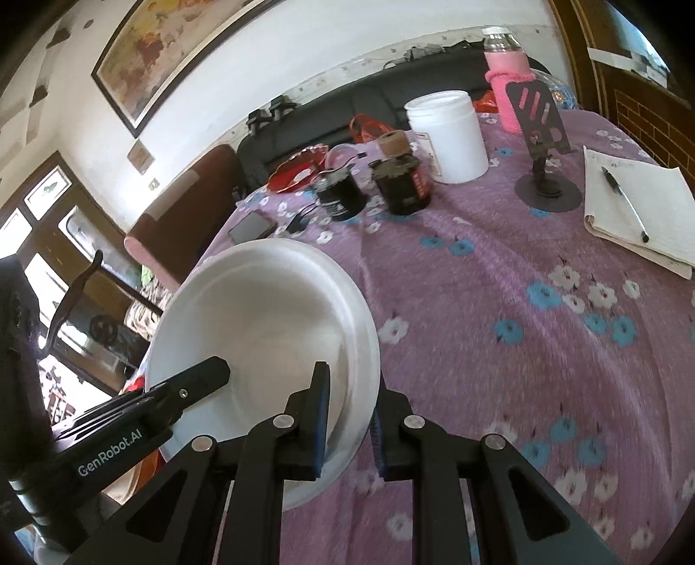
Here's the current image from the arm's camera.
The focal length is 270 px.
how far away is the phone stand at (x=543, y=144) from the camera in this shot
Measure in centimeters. 17.0
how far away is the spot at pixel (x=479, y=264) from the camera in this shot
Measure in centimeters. 20.5
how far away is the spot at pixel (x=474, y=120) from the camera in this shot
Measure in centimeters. 22.6
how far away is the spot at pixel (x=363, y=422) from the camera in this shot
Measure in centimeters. 8.3
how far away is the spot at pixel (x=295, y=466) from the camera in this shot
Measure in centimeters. 6.3
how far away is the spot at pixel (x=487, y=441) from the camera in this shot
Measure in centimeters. 6.3
